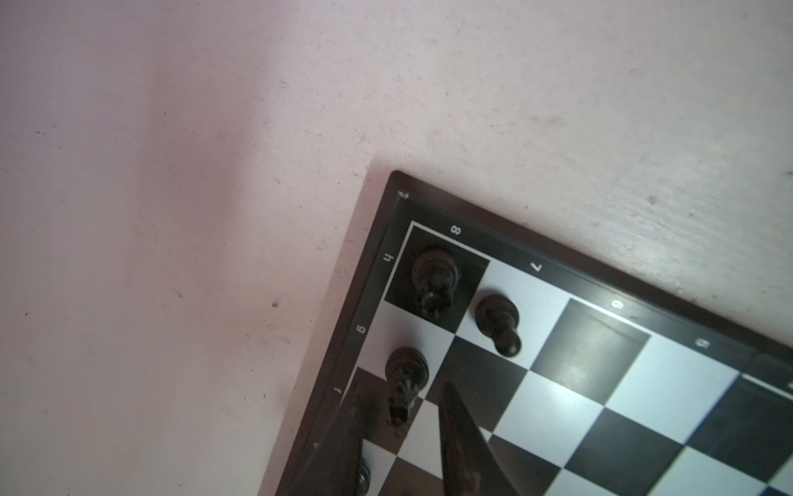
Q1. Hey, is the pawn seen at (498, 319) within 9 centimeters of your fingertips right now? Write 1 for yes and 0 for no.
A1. 1

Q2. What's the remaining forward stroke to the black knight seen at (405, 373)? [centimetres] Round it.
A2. 1 centimeter.

